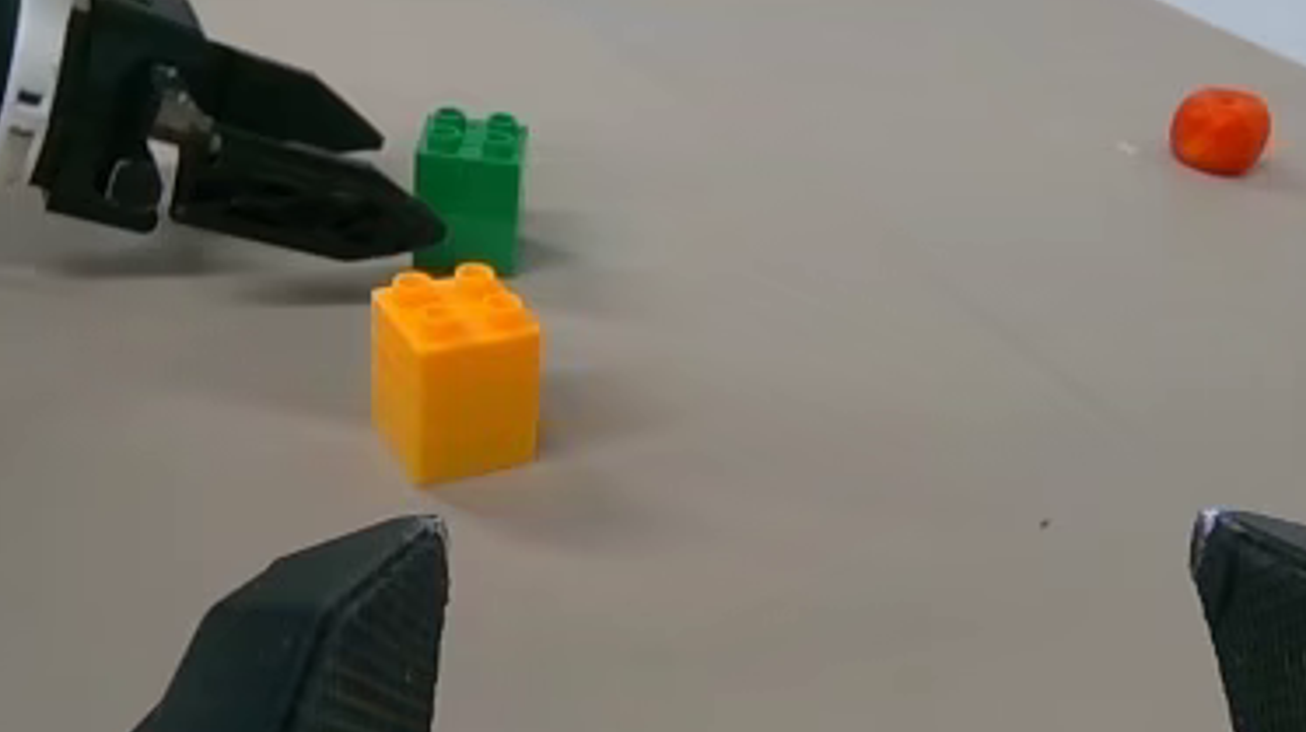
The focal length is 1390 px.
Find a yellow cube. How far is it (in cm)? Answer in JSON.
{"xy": [453, 341], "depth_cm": 31.0}
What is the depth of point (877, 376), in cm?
39.9
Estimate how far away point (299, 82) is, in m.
0.401
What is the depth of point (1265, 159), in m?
0.630
